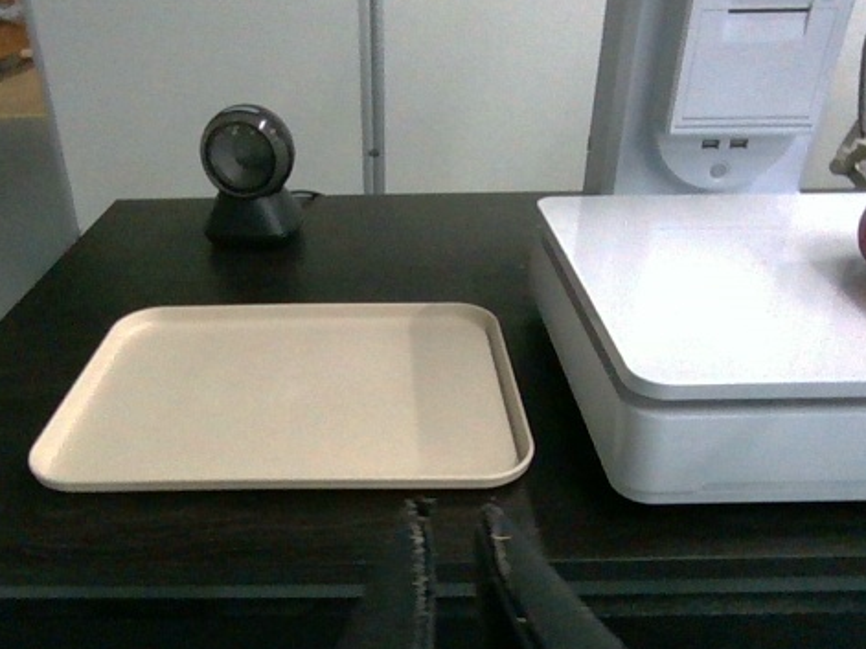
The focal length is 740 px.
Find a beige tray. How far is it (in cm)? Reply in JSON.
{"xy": [232, 394], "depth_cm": 51.6}
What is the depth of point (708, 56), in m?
0.57
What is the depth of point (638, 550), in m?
0.38
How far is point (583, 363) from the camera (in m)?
0.45
